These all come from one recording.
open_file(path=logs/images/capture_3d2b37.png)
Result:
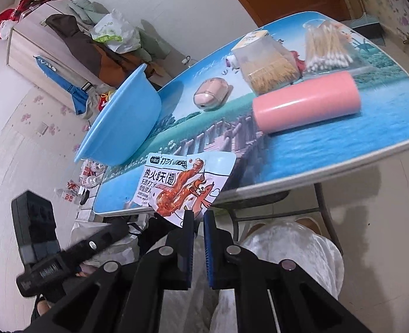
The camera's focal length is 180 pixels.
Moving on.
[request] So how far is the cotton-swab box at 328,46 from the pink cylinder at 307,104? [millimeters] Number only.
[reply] 104
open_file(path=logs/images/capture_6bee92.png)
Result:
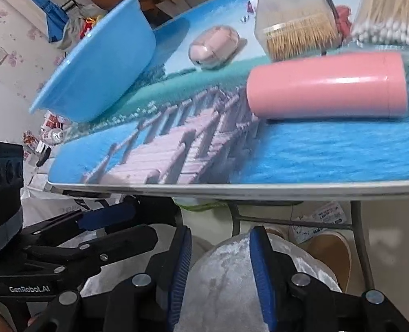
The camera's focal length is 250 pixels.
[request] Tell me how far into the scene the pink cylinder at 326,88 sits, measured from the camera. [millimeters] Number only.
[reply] 106
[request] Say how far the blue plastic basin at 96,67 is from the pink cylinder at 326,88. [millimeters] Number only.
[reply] 260
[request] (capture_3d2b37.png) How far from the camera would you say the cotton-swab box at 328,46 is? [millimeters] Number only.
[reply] 124
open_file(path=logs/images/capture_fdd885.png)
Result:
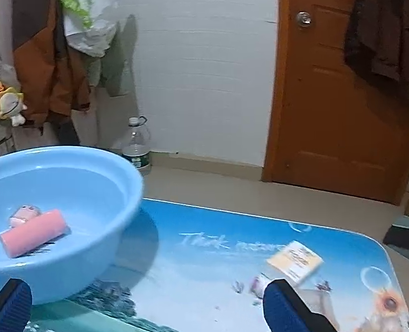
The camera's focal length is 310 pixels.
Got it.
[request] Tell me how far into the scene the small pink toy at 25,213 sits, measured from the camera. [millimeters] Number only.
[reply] 351
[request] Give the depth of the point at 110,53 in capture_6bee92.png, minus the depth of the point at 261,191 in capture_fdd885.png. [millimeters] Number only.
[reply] -1342
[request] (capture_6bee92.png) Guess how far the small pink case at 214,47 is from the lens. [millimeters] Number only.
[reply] 201
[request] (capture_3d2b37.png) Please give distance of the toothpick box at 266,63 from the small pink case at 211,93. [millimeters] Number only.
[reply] 76
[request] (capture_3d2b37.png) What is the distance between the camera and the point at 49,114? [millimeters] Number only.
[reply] 975
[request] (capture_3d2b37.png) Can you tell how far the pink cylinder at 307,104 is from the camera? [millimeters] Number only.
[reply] 107
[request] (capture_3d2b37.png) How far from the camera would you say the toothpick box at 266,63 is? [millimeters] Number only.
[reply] 162
